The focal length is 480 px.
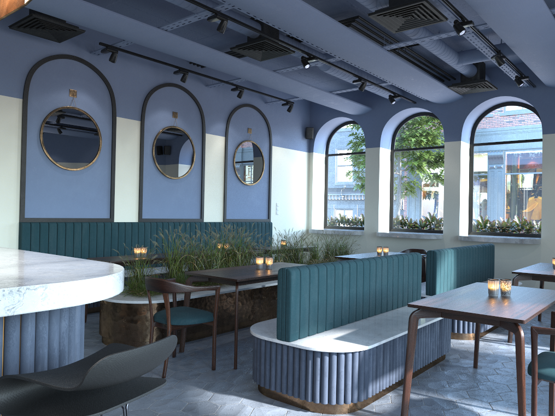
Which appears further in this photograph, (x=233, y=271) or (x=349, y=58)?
(x=349, y=58)

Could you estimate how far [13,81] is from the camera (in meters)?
5.93

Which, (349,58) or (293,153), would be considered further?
(293,153)

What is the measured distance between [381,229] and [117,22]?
6.32 m

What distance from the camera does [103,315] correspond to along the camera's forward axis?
475 cm

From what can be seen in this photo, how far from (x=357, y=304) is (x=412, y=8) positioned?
9.91 ft

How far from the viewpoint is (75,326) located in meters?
1.87

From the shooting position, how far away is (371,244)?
9.71 m

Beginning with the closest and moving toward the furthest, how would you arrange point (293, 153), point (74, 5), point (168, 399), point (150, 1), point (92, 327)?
point (168, 399)
point (74, 5)
point (92, 327)
point (150, 1)
point (293, 153)

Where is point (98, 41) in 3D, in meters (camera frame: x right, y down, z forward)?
(-2.51, -2.34, 6.80)

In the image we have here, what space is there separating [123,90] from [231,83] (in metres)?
1.80

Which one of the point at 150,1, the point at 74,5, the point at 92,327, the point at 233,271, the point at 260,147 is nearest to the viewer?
the point at 233,271

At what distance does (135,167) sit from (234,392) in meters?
4.57

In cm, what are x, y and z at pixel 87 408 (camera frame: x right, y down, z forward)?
(-51, 54, 131)

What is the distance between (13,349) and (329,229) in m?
8.96

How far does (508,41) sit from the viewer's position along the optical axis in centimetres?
574

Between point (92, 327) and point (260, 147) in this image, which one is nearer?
point (92, 327)

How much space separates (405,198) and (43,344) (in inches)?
347

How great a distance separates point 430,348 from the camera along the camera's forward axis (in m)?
4.13

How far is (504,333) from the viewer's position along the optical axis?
18.2ft

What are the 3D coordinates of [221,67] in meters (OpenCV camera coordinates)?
(-0.80, -2.00, 6.87)

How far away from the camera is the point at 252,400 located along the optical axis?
11.2 feet

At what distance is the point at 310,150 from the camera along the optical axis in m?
10.7
